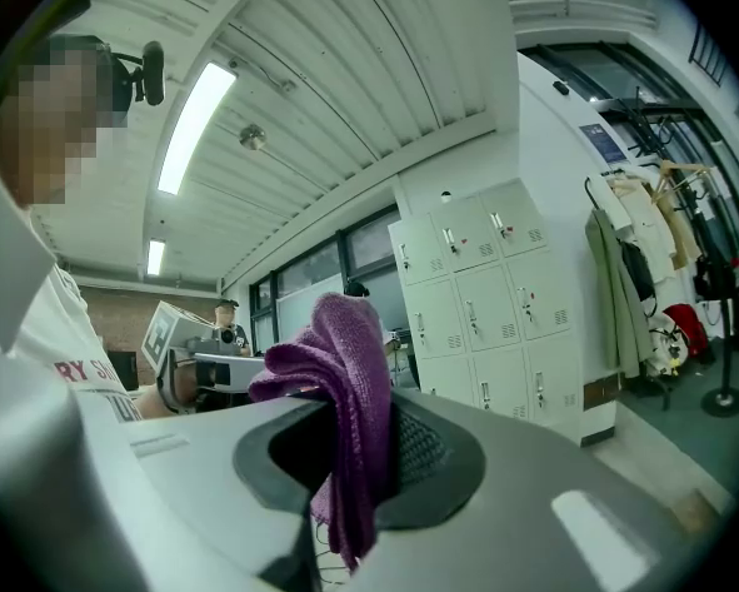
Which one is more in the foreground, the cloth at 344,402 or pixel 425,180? the cloth at 344,402
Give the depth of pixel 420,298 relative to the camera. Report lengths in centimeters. 112.7 centimeters
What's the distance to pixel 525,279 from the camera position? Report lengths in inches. 33.6 inches
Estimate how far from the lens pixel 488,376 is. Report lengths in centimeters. 91.3 centimeters
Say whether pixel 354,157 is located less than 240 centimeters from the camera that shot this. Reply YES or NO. YES
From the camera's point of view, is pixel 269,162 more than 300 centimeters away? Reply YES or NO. NO
